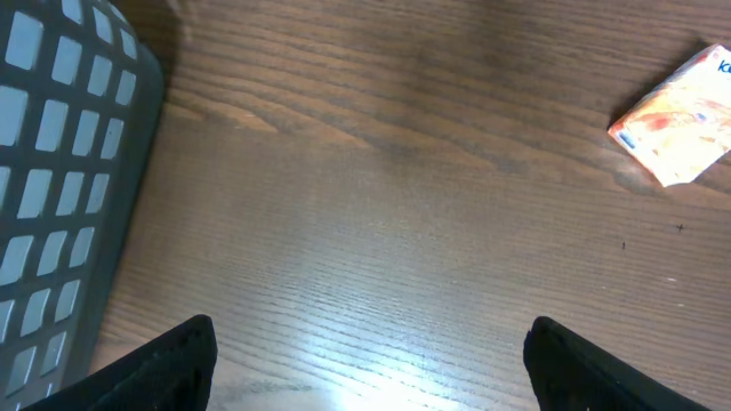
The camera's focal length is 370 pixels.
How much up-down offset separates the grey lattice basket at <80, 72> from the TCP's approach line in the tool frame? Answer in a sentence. To line the gripper up with the grey lattice basket at <80, 72> in its own frame, it must move 50 millimeters up.
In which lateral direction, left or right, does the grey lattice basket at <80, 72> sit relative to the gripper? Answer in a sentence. For alignment with the grey lattice basket at <80, 72>, the direction of travel is left.
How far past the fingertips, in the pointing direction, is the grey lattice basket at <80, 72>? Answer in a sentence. The remaining forward travel before the fingers are even with the grey lattice basket at <80, 72> is 139 millimeters.
